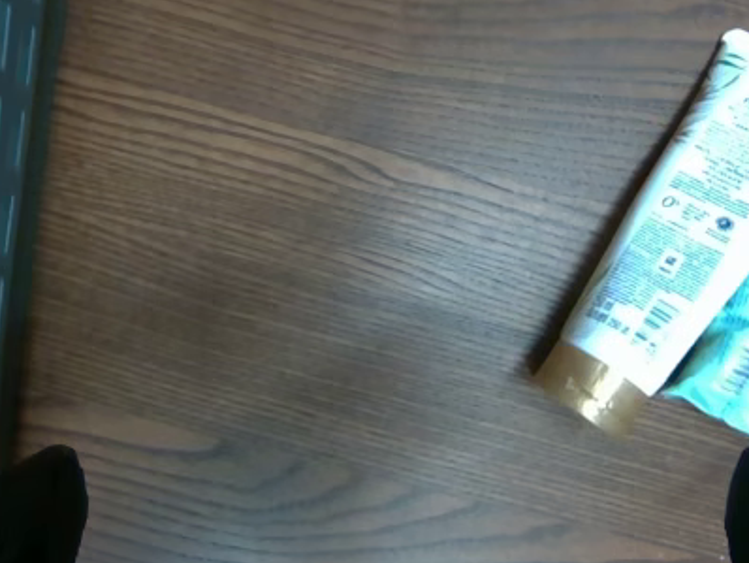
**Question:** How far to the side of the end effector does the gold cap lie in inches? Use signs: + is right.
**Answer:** 3.4

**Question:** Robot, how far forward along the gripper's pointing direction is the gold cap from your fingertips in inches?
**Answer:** 5.8

